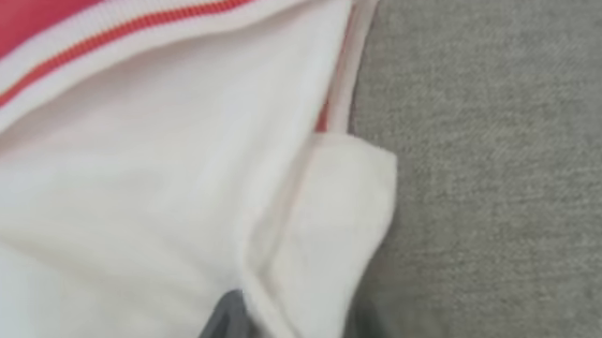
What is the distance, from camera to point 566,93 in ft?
0.35

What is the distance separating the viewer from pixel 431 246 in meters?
0.10

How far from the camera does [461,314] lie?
87 millimetres

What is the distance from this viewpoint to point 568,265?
0.09m

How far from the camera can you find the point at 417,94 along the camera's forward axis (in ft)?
0.38

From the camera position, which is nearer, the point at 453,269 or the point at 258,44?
the point at 453,269

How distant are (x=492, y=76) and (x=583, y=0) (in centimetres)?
2.6

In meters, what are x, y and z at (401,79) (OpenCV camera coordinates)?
(0.021, -0.018, 0.118)

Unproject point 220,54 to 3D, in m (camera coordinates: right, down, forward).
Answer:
(-0.018, -0.024, 0.125)

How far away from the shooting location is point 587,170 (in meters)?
0.10

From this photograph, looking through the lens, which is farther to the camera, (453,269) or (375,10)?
(375,10)

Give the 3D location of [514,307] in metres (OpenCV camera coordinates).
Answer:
(0.036, 0.023, 0.086)

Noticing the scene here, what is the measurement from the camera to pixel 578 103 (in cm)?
10.4

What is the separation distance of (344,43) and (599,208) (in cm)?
6.2

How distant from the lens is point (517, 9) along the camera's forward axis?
121 millimetres

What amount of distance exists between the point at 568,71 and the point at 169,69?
0.08 metres

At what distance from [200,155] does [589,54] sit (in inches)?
3.18

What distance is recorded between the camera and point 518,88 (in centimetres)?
10.9
